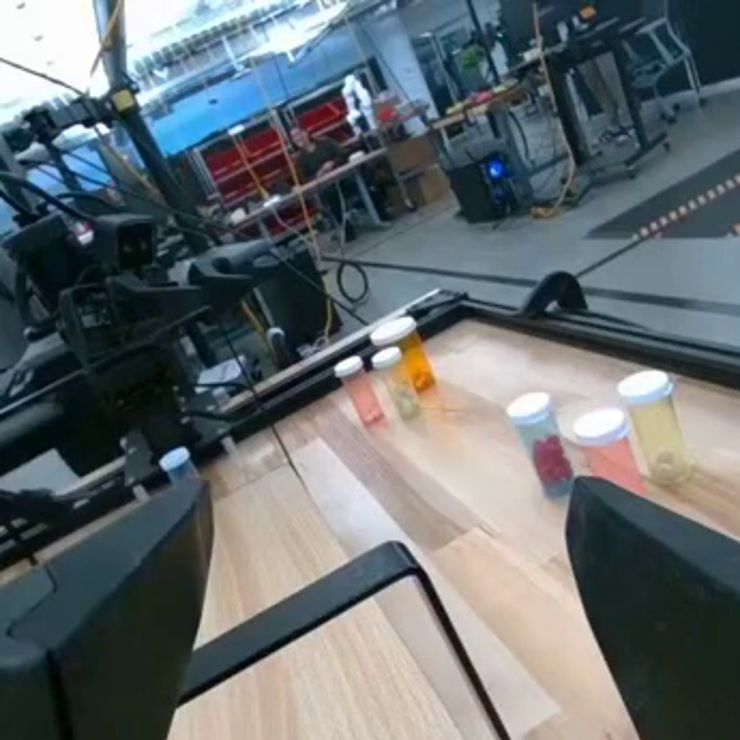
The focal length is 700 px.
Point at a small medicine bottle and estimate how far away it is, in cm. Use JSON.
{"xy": [648, 387], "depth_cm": 38.1}
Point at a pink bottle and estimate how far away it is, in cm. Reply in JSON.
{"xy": [601, 427], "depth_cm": 36.6}
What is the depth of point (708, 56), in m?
4.208
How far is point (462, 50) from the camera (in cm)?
419.8
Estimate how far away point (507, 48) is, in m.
4.068
